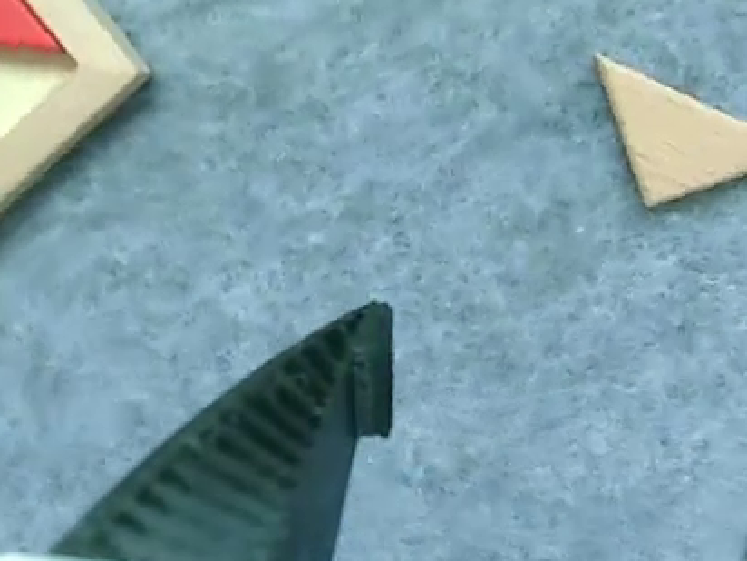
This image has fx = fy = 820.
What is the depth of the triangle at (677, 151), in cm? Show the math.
Actual size ≈ 2.4 cm
Edge pixels: (652, 205), (700, 102)
Size in pixels = sqrt((700 - 652)^2 + (205 - 102)^2) = 114 px
Depth = focal length * actual size / size in pixels = 820 * 2.4 / 114 = 17.3 cm
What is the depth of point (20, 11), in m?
0.17
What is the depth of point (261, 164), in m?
0.19
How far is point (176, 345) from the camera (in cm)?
19.4
